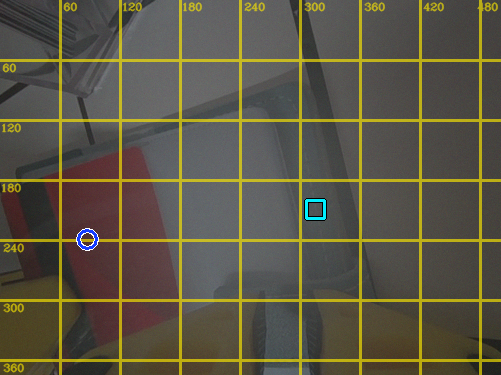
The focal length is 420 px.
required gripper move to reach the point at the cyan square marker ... Right by 0.3 in / up by 0.8 in / forward by 0.4 in.
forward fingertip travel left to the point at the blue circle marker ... 1.6 in.
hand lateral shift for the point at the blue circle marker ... Left by 2.5 in.
